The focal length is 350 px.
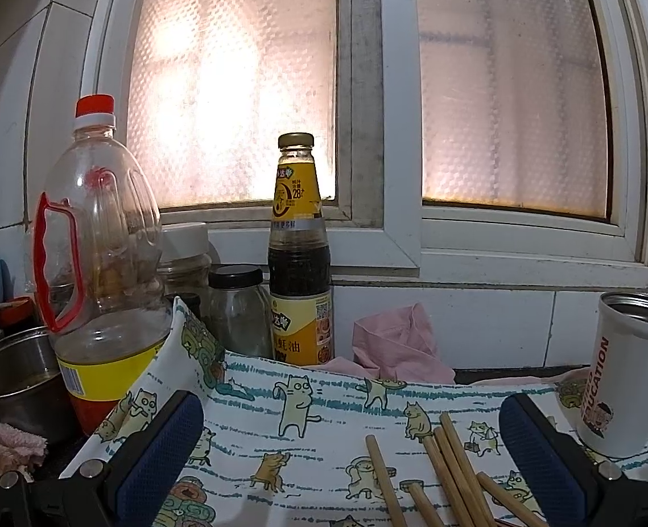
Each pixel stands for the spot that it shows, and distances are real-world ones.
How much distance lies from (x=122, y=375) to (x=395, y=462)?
193mm

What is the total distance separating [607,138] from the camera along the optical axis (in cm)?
34.2

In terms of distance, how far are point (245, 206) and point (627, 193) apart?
497 millimetres

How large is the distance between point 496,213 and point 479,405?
23.0 centimetres

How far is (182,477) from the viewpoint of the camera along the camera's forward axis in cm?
18.5

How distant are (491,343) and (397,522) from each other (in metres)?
0.23

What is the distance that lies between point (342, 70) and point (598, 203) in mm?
374

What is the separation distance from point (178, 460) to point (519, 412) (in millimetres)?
99

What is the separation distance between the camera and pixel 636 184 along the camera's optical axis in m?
0.32

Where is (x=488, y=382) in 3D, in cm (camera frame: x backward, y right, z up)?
(-28.8, 15.4, -11.0)

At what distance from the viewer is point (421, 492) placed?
0.18 meters

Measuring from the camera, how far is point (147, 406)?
184 millimetres

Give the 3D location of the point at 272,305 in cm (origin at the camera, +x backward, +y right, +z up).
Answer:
(-30.9, -4.6, -3.7)

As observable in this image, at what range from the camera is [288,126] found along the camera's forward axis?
14.63 inches

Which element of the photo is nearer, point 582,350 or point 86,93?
point 582,350

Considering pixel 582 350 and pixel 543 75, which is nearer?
pixel 582 350

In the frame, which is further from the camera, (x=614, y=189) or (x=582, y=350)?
(x=614, y=189)

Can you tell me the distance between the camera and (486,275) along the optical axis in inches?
13.20

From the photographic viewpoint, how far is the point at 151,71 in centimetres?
38.1

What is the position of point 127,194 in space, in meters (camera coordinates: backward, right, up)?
(-0.211, -0.136, 0.049)

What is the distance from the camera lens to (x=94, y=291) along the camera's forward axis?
19.3 cm
